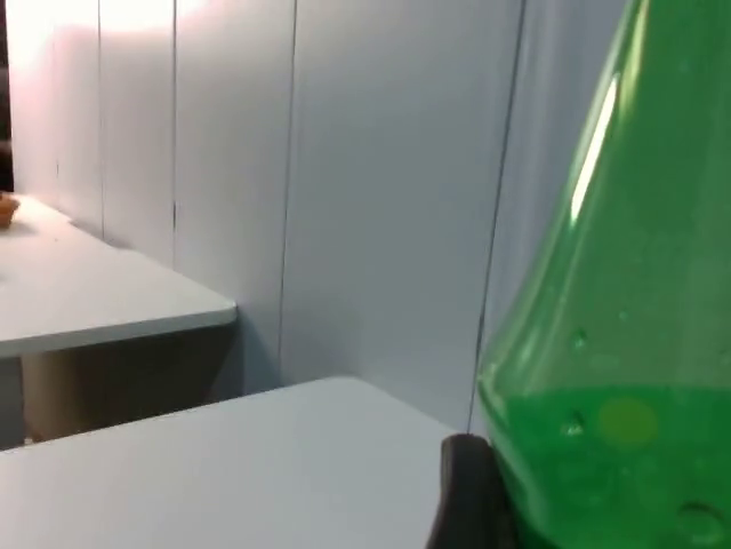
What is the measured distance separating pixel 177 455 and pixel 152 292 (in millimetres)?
560

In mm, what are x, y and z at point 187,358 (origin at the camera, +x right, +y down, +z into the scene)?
(-315, 115, 1247)

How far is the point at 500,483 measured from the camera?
98 millimetres

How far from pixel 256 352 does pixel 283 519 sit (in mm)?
551

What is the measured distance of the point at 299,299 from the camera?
1000 mm

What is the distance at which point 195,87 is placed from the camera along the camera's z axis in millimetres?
1173

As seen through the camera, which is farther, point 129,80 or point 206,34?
point 129,80

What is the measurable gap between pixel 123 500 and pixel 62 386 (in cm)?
97.5

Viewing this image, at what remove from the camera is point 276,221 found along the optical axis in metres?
1.02

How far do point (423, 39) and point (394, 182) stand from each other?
0.16 metres

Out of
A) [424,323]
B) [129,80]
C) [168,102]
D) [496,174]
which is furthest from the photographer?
[129,80]

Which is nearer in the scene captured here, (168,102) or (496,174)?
(496,174)

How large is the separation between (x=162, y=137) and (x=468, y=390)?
0.82m

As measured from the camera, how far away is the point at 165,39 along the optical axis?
4.054ft

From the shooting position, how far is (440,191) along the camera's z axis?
760 millimetres

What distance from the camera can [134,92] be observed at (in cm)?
136.9

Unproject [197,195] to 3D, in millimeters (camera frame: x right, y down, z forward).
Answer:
(-291, -173, 1215)

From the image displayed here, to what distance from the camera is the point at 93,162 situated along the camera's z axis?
1.59 meters

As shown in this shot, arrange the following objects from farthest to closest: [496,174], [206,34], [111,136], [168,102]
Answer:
[111,136]
[168,102]
[206,34]
[496,174]

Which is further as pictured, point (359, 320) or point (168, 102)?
point (168, 102)

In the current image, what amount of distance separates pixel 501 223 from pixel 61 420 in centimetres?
116.4

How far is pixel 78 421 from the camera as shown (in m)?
1.45

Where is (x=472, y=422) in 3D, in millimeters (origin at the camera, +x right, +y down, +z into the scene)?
(118, 140, 760)
